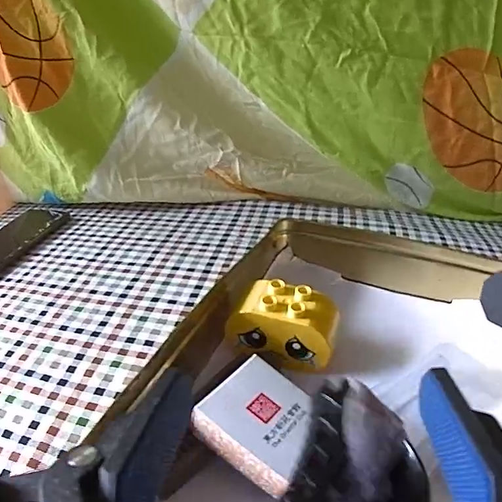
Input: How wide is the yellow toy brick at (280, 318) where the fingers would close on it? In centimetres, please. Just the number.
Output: 5.6
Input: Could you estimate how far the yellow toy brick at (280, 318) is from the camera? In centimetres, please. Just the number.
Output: 21.8
